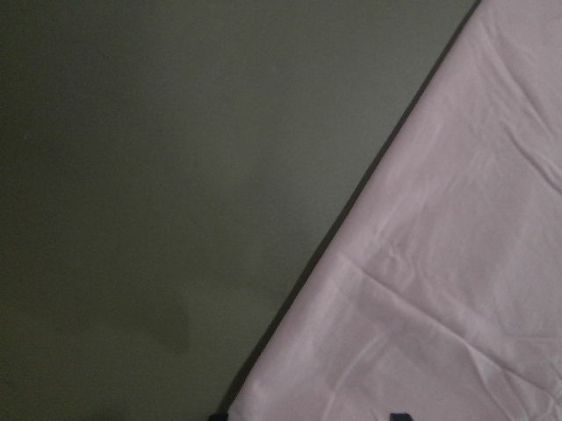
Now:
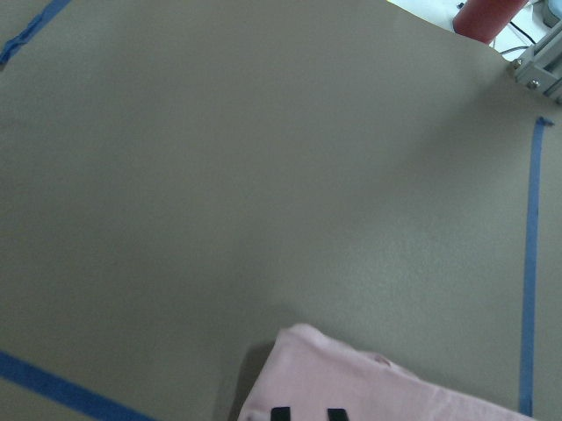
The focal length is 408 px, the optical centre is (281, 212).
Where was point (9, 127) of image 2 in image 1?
out of view
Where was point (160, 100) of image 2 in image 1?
out of view
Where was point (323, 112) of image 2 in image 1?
out of view
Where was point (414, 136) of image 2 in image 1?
out of view
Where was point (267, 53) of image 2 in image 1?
out of view
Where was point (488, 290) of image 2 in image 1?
out of view
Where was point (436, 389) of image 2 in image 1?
out of view
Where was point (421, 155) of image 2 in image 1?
out of view
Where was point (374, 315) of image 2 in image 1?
out of view
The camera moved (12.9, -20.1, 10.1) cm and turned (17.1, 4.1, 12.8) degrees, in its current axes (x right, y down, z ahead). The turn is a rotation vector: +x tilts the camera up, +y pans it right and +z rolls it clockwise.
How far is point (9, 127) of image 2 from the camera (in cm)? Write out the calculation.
Same point in image 1: out of view, so can't triangulate
Estimated depth ≈ 25.1 cm
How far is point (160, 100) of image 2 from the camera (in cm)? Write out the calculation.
Same point in image 1: out of view, so can't triangulate
Estimated depth ≈ 28.7 cm
